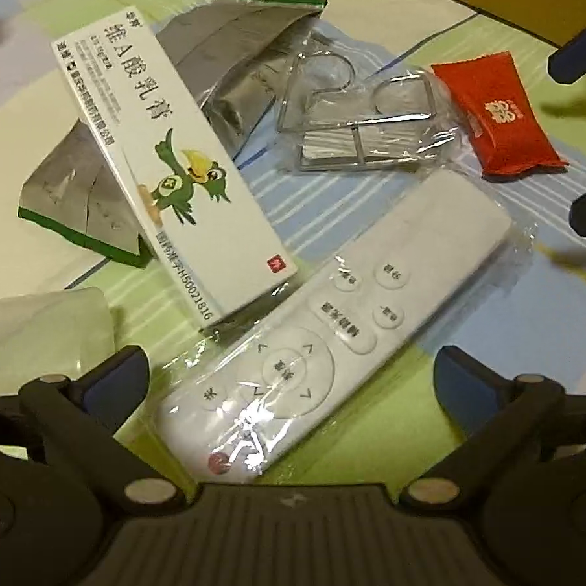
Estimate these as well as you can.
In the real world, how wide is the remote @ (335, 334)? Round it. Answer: 4 cm.
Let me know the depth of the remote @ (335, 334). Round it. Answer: 15 cm.
